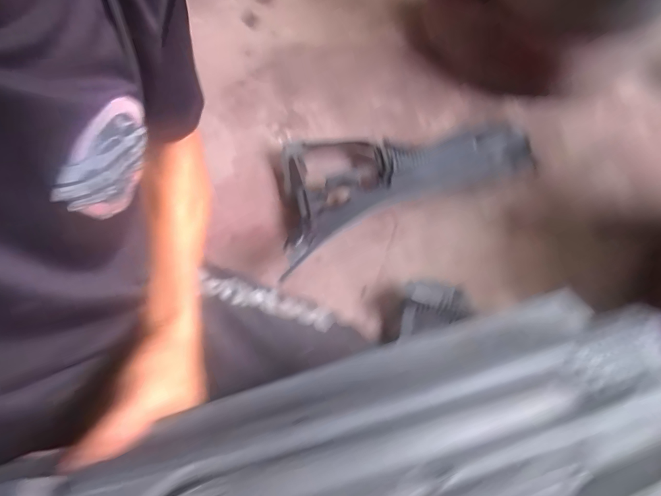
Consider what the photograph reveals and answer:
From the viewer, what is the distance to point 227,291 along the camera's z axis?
18.34 inches

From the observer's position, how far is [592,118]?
1.02 m

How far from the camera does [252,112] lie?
1.02 metres

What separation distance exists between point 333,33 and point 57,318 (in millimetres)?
1223

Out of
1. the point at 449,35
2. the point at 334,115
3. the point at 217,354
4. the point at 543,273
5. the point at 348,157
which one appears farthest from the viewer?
the point at 449,35

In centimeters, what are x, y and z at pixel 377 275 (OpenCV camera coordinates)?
(9.4, 5.5, 81.2)

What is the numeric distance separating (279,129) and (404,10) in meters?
0.68

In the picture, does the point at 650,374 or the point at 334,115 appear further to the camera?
the point at 334,115

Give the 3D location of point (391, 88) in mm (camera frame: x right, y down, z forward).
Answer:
(168, -440, 1111)

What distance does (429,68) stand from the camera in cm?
118.2

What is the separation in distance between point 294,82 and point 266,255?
0.52 metres

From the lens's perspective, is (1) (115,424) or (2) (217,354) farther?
(2) (217,354)

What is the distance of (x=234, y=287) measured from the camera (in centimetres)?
47.0

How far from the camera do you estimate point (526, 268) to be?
0.81 m

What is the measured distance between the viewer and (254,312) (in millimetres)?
456

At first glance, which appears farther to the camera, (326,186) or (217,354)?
(326,186)

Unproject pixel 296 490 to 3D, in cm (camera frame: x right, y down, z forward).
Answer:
(-1.9, 14.0, 23.3)

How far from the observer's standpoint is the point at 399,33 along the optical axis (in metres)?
1.26

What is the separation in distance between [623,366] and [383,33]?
1222 mm

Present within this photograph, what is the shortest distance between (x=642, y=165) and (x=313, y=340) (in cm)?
93.5

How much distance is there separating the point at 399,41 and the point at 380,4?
0.20 metres

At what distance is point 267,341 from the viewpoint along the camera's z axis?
1.444ft

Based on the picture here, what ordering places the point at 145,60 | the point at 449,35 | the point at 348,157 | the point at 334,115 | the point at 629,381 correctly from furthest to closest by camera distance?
the point at 449,35 > the point at 334,115 > the point at 348,157 > the point at 629,381 > the point at 145,60
